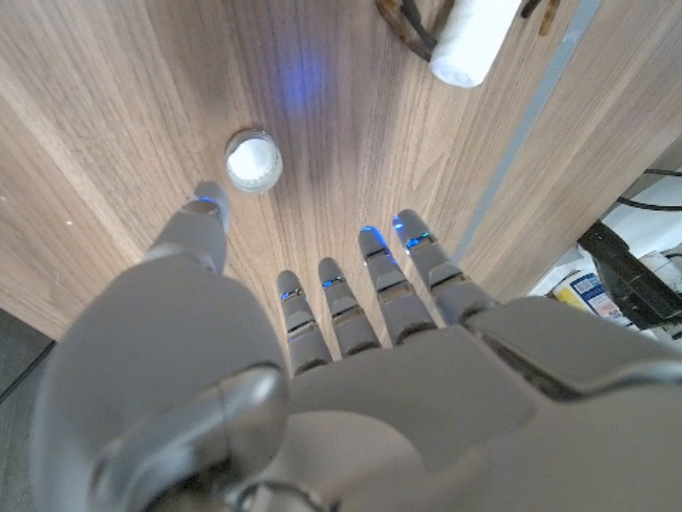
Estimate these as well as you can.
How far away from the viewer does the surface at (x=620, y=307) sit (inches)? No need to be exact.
30 in.
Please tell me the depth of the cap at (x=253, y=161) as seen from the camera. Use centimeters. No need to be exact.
20 cm.
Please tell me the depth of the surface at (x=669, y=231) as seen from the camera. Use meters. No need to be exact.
0.99 m.
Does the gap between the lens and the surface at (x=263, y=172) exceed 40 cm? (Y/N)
N.
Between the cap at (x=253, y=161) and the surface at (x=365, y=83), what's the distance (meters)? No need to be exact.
0.09 m.
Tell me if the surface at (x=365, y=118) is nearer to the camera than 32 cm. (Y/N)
Y.
